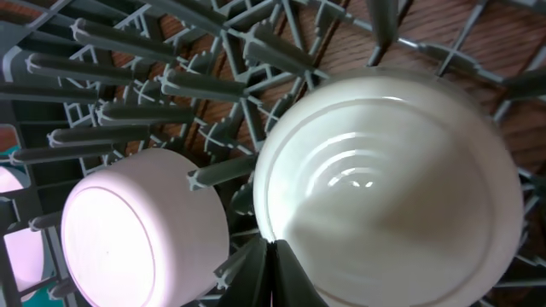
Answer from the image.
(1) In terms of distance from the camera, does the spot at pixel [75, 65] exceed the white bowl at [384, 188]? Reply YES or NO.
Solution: YES
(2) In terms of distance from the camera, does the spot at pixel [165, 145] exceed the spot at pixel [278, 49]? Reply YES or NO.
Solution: YES
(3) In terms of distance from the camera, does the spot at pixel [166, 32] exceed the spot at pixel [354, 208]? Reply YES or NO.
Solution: YES
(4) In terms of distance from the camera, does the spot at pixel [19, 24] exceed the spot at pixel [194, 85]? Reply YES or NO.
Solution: YES
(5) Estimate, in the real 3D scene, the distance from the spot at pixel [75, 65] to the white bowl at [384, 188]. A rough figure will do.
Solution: 22 cm
